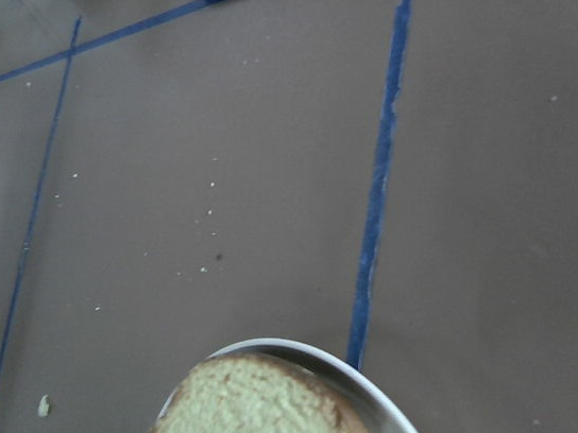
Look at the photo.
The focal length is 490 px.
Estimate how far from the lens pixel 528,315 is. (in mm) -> 196 mm
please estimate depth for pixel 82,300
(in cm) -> 41.8 cm
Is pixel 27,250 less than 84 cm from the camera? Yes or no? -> Yes
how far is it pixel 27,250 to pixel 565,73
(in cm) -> 49.7 cm
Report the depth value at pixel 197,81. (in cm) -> 37.0 cm
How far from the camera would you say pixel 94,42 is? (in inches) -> 19.6 in
